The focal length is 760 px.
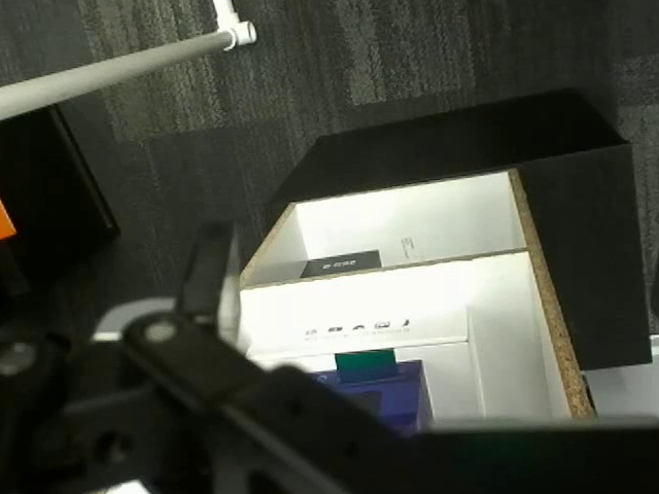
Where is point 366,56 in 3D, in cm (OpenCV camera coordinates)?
(6.8, -35.7, 140.7)

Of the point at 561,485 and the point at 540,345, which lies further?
the point at 540,345

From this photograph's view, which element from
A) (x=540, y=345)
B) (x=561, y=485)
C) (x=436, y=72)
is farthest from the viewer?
(x=436, y=72)

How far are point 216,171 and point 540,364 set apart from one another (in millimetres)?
967

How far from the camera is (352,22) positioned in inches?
54.77

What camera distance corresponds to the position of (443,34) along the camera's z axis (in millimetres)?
1371

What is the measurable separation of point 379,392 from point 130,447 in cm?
55.4

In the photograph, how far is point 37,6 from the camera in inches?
57.23

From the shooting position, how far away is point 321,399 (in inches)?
3.60

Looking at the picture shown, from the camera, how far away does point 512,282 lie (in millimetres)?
687

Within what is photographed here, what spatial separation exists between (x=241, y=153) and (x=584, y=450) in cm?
144.6

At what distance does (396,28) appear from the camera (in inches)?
54.40

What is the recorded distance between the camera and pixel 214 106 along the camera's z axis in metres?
1.49

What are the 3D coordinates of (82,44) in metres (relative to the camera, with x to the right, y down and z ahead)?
(-0.478, -0.393, 1.459)

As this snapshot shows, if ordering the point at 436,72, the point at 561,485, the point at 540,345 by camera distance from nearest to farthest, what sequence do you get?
the point at 561,485 < the point at 540,345 < the point at 436,72

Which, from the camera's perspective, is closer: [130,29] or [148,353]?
[148,353]

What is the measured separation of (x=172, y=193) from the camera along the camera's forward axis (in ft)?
5.11

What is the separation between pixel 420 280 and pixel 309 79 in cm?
82.6

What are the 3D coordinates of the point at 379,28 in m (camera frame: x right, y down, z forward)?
(0.092, -0.404, 1.387)

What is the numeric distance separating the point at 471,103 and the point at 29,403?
1.37 m

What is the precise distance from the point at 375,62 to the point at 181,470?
1.35 m

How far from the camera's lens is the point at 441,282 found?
27.52 inches

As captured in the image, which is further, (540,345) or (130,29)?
(130,29)
